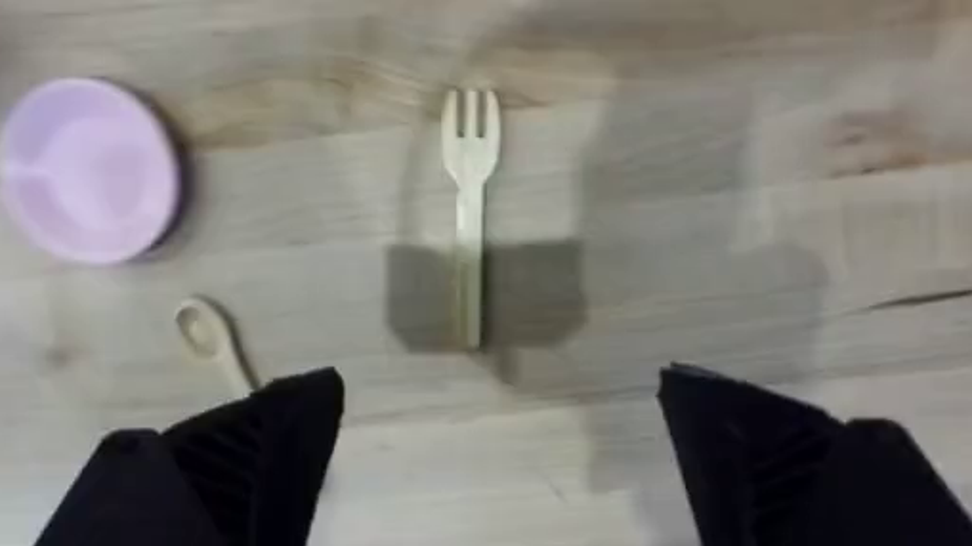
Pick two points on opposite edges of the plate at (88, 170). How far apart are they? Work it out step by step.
True size ≈ 8.0 cm
Opposite edges: (94, 79), (94, 264)
Size in the image = 264 - 79 = 185 px
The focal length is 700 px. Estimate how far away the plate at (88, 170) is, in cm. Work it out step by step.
Distance from the camera = focal length · true size / size in the image = 700 · 8.0 / 185 = 30.3 cm
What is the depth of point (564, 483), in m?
0.341
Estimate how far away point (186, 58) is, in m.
0.304
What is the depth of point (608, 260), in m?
0.313
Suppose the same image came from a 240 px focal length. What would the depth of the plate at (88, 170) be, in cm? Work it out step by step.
Distance from the camera = focal length · true size / size in the image = 240 · 8.0 / 185 = 10.4 cm
